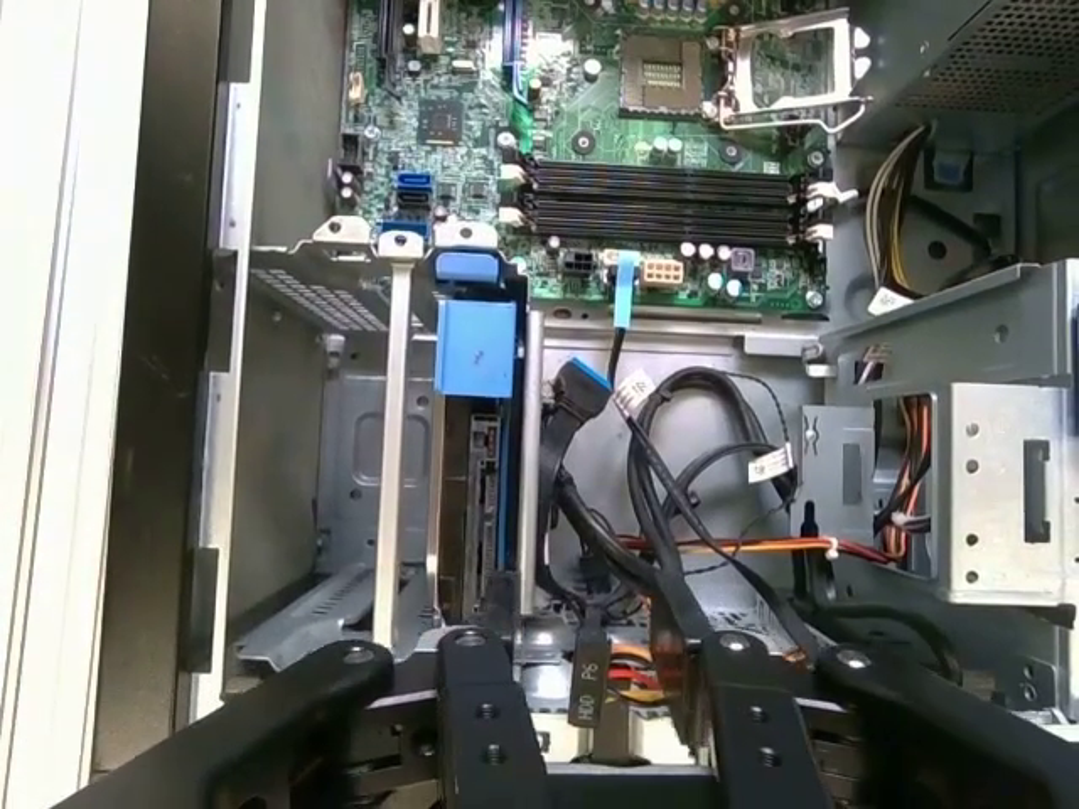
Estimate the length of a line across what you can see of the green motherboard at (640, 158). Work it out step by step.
Real size ≈ 24.0 cm
Opposite edges: (341, 158), (823, 158)
Size in pixels = 823 - 341 = 482 px
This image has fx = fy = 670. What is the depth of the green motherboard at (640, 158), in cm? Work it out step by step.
Distance from the camera = focal length × real size / size in pixels = 670 × 24.0 / 482 = 33.4 cm
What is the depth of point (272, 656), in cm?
17.9
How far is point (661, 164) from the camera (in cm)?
33.3
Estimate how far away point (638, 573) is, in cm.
22.7
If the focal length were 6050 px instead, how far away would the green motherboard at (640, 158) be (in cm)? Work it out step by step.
Distance from the camera = focal length × real size / size in pixels = 6050 × 24.0 / 482 = 301.2 cm
